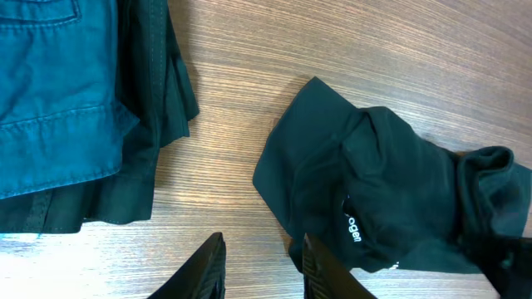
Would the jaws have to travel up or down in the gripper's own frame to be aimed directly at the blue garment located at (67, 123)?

up

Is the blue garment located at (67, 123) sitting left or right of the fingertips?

left

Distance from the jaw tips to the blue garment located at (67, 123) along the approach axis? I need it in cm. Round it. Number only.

7

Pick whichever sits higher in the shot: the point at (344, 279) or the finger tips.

the finger tips

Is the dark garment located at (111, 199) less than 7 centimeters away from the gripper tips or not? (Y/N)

N

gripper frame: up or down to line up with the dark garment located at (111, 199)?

down

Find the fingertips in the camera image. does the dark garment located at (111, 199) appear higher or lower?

higher

